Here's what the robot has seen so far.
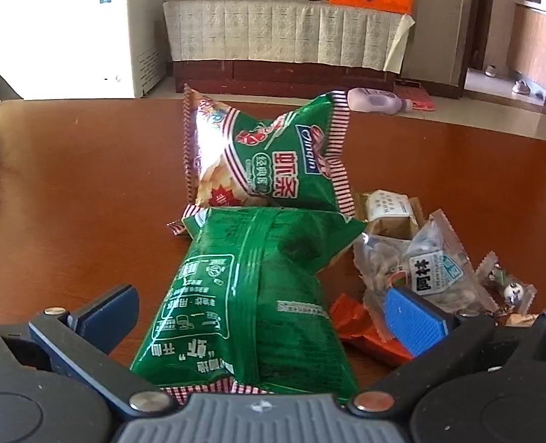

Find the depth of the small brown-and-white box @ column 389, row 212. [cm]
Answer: 26.5 centimeters.
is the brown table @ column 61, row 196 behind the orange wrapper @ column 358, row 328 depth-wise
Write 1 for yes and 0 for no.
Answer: 1
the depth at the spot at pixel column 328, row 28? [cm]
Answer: 164.4 centimeters.
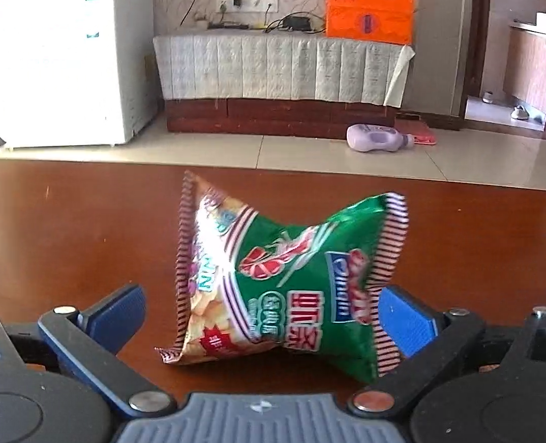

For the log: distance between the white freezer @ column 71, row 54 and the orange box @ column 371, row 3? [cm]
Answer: 139.8 centimeters.
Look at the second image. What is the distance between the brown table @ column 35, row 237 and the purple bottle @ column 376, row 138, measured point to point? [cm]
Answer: 157.9 centimeters.
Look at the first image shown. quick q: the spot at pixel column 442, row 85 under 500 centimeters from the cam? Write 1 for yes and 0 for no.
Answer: 1
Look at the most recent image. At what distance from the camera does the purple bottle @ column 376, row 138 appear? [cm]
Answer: 167.2 centimeters.
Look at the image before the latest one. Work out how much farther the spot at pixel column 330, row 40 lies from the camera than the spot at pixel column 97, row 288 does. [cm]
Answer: 144.7 centimeters.
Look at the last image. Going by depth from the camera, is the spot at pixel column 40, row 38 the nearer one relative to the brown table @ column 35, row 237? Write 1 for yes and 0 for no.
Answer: 0
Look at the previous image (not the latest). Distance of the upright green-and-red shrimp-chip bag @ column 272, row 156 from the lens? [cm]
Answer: 25.2 centimeters.
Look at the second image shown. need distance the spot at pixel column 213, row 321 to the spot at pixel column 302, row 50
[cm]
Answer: 165.9 centimeters.
